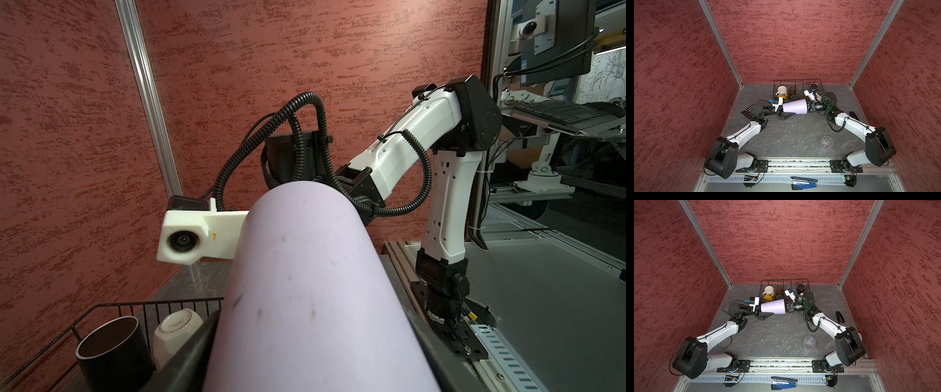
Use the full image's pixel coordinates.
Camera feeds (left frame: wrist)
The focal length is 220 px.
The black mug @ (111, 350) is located 16.8 inches from the end effector's fingertips.
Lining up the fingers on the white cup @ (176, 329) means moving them 8.2 inches left and 9.7 inches down.
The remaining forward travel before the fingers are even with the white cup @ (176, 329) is 6.4 inches.
